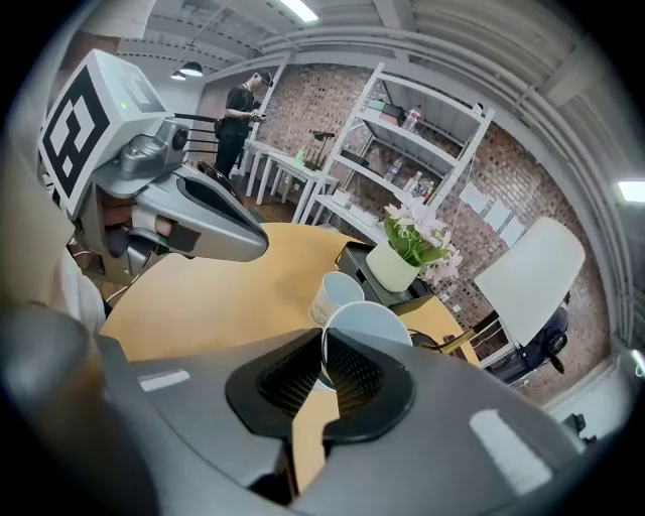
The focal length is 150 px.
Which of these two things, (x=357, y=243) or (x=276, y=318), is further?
(x=357, y=243)

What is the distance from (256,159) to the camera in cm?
170.7

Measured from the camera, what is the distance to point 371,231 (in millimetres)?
1275

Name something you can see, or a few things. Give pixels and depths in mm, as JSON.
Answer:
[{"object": "white paper cup", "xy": [370, 320], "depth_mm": 125}]

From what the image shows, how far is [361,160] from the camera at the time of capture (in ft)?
3.753

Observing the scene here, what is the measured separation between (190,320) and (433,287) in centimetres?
214.7

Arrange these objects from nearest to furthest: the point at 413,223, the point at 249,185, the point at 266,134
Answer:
the point at 413,223
the point at 249,185
the point at 266,134

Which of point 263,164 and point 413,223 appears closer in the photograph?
point 413,223

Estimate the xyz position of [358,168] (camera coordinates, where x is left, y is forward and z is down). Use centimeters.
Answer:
(-27.3, 113.7, -69.7)

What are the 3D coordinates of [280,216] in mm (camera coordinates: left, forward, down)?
(614, 2016, -517)

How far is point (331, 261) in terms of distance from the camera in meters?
0.430

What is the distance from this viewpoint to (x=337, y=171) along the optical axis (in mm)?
1818

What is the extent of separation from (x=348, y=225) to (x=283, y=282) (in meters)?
1.786

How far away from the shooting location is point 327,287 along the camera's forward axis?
0.260 meters

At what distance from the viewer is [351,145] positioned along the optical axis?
5.337 feet

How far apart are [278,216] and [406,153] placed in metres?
1.731

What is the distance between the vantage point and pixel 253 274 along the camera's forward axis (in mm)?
279

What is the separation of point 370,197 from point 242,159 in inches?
95.74
